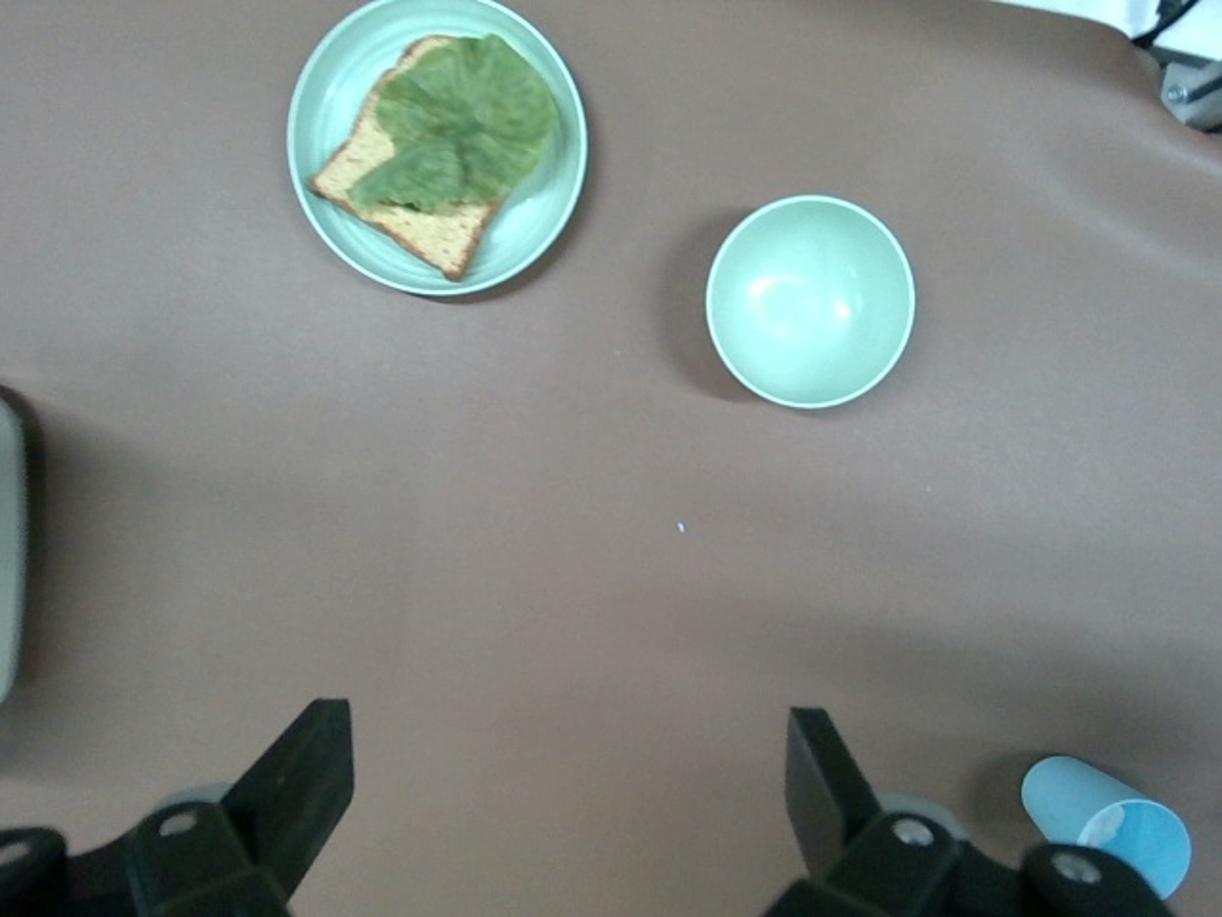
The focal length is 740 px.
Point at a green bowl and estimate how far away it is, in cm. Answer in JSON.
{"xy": [812, 295], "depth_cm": 51.6}
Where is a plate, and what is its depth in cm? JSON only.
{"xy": [367, 42], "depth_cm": 49.8}
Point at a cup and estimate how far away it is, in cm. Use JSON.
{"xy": [1075, 803], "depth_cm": 49.8}
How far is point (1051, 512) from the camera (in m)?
0.545
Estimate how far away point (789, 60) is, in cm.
51.5
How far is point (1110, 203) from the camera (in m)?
0.526
